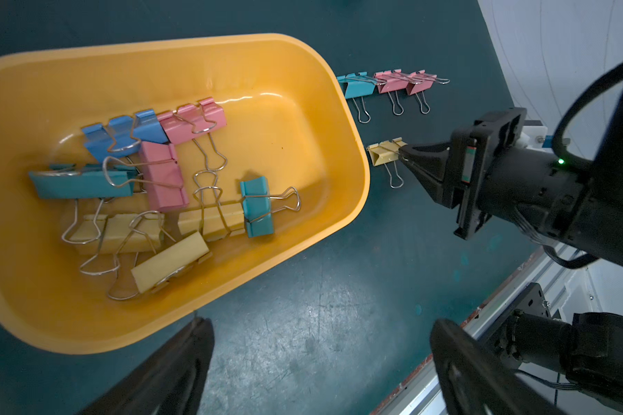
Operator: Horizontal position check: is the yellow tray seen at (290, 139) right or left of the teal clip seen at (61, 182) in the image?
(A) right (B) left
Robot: A
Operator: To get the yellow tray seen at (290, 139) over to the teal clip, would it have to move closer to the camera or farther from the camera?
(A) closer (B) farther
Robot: A
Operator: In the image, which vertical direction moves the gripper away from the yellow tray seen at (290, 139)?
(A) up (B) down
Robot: B
